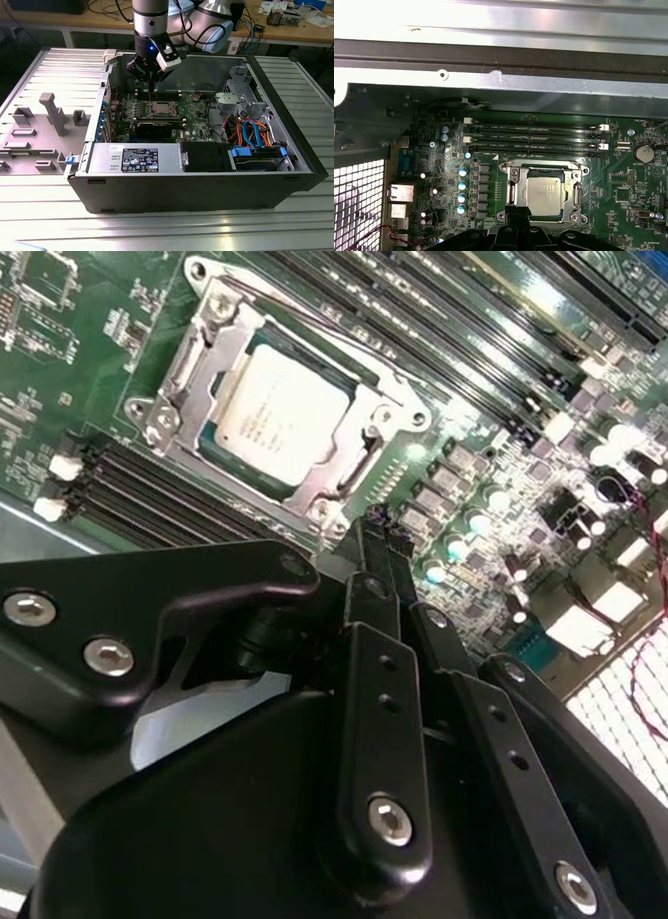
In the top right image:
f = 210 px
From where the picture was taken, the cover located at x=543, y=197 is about 22.7 centimeters away.
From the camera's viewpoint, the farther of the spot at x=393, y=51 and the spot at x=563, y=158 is the spot at x=563, y=158.
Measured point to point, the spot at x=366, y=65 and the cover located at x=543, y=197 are 20.2 centimeters apart.
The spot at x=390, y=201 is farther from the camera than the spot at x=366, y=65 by 11.7 centimeters.
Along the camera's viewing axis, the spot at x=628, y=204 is 23.6 centimeters out.
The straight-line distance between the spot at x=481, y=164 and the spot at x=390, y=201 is 9.9 centimeters.
